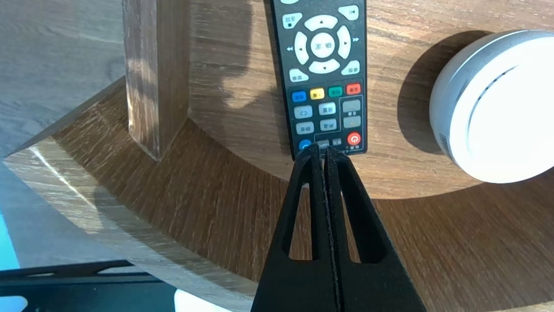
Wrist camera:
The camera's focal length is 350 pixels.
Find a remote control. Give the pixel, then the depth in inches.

(320, 52), 7.3 inches

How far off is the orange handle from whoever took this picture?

not visible

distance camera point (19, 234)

33.2 inches

